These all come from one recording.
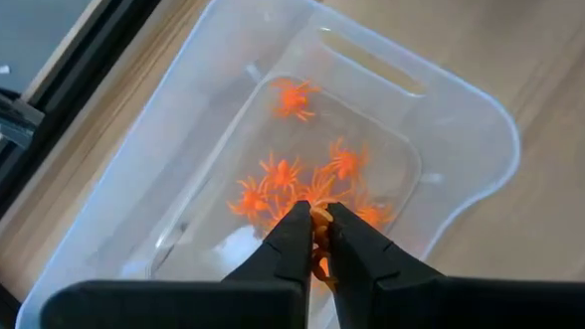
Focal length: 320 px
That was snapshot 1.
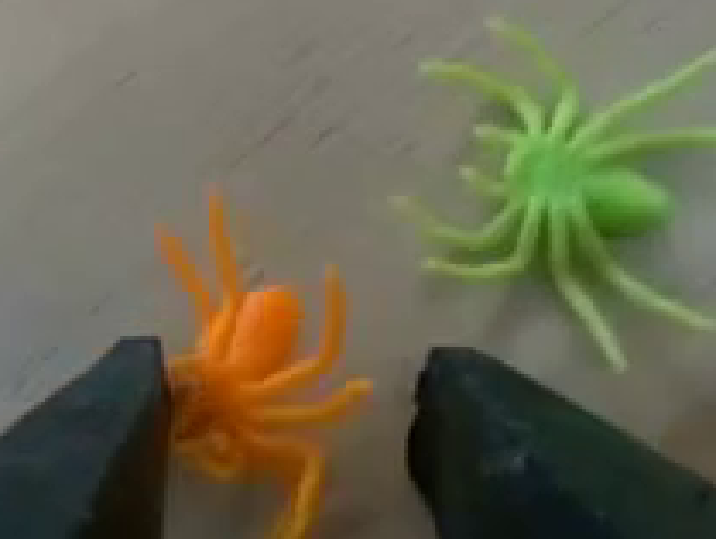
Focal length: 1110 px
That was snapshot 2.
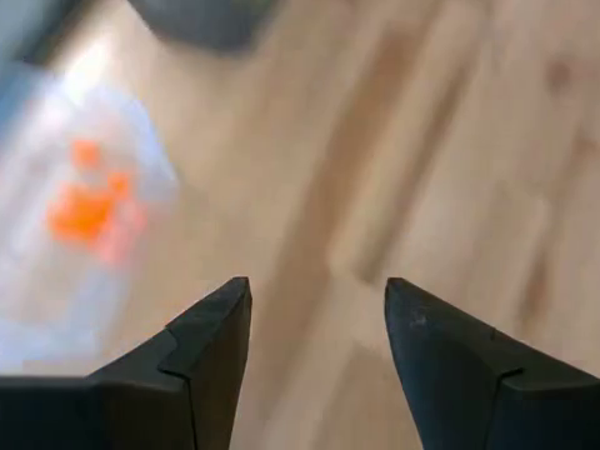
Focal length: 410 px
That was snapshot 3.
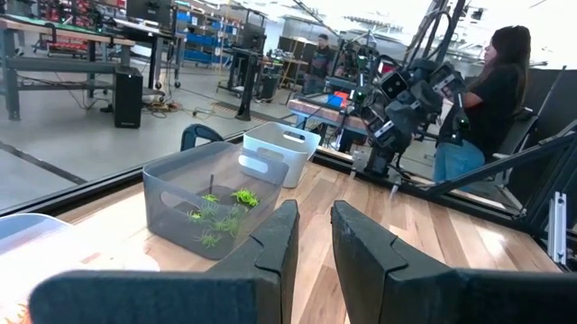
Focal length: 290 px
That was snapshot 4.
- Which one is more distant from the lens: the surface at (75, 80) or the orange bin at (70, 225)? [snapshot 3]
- The surface at (75, 80).
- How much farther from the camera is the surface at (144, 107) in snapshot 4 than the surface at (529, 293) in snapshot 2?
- 3.933m.
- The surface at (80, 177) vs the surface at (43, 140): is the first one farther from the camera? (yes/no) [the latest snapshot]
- No.
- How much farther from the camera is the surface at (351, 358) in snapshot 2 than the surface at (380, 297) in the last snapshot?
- 0.048m.
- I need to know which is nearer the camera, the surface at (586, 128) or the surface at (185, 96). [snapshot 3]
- The surface at (586, 128).
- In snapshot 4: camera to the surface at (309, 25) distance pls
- 4.184m.
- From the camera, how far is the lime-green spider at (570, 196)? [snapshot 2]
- 0.109m.
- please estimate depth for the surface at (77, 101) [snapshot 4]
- 3.602m.
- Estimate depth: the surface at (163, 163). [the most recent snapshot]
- 0.393m.
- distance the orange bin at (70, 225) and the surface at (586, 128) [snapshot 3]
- 0.439m.
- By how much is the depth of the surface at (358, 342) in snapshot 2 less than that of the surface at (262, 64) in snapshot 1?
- 0.106m.
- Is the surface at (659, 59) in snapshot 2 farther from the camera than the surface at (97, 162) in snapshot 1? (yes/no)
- No.
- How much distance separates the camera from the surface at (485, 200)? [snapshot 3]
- 0.316m.
